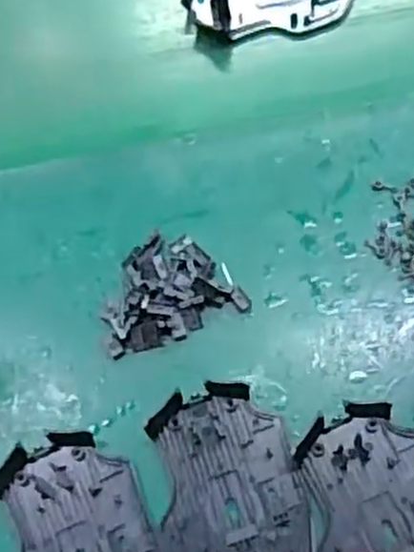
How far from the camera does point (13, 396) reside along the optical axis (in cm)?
39.1

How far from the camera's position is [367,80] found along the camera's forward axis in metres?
0.467

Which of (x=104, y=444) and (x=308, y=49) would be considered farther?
(x=308, y=49)

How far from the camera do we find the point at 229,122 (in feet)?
1.501

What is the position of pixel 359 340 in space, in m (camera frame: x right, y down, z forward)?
(0.083, 0.036, 0.385)

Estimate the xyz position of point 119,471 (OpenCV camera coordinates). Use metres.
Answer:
(-0.045, 0.101, 0.366)

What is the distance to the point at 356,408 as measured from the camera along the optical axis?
36.0 cm

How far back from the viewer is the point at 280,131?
17.65 inches

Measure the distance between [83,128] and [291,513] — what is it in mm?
269

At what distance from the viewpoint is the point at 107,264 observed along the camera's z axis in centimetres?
41.9

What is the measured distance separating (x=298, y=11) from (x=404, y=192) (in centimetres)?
15.5

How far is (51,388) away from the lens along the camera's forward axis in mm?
391

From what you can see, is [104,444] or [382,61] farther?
[382,61]

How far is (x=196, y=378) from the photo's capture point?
38.5 centimetres

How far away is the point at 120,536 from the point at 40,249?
0.173m

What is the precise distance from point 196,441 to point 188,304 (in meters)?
0.077

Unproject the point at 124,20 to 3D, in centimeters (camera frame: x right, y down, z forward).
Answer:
(-5.3, -16.7, 50.5)

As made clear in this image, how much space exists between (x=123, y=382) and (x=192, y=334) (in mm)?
46

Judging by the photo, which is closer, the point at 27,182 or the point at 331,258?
the point at 331,258

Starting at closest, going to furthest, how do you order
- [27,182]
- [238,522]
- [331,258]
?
[238,522] < [331,258] < [27,182]

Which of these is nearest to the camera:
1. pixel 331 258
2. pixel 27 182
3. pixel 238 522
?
pixel 238 522

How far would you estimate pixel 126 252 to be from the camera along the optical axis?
0.421 metres

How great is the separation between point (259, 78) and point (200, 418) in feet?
0.753
